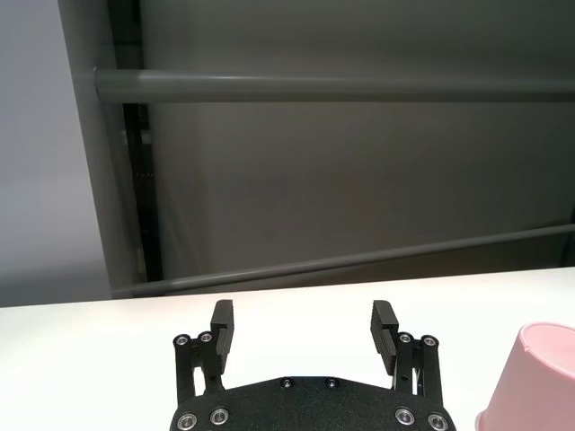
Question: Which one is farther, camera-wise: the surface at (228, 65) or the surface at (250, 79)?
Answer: surface at (228, 65)

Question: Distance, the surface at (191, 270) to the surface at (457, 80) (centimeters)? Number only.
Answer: 71.4

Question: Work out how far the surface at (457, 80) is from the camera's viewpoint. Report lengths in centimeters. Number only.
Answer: 66.0

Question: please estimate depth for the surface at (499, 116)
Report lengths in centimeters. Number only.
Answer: 96.3

